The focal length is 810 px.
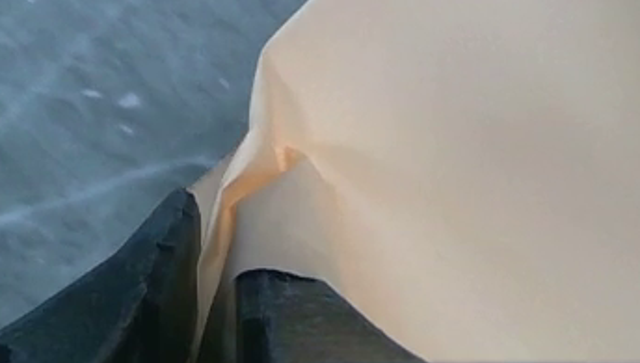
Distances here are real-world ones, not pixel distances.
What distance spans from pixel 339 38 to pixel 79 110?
0.308 ft

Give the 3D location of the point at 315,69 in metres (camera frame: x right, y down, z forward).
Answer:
(-0.002, -0.038, 0.274)

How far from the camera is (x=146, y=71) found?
10.80 inches

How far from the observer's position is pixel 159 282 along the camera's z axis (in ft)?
0.322

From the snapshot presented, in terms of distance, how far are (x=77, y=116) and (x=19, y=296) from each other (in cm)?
6.9

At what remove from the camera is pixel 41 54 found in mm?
268

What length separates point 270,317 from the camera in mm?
87

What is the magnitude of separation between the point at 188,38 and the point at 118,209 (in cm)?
6.6

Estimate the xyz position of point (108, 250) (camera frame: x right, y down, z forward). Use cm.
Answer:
(-7.6, 2.5, 28.5)

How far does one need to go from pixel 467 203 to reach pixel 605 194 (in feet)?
0.171

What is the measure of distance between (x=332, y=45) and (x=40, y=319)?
20.2cm

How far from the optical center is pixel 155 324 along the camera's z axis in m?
0.085

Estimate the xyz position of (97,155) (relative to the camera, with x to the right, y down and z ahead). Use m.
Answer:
(-0.079, -0.009, 0.278)

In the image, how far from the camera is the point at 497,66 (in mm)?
288

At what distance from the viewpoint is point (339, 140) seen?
27.5cm

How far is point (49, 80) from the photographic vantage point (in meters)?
0.270

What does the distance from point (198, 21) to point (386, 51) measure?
6.6cm

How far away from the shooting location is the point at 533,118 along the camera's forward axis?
0.292 metres
